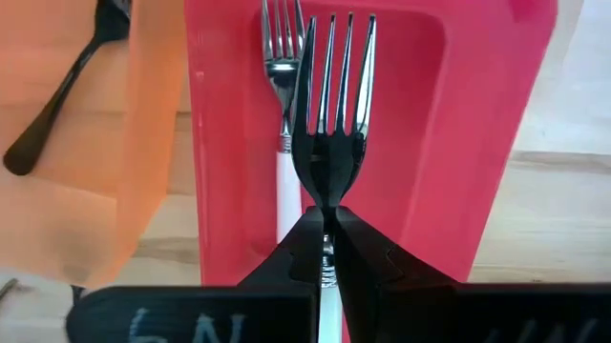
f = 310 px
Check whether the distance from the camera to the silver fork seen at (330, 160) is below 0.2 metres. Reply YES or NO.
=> YES.
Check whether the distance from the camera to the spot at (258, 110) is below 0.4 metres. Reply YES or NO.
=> YES.
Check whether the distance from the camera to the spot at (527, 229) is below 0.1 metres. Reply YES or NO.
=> NO.
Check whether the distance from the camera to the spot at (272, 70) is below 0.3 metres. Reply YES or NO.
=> YES.
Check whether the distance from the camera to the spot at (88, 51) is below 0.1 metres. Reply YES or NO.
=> NO.
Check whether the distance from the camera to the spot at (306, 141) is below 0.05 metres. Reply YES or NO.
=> NO.
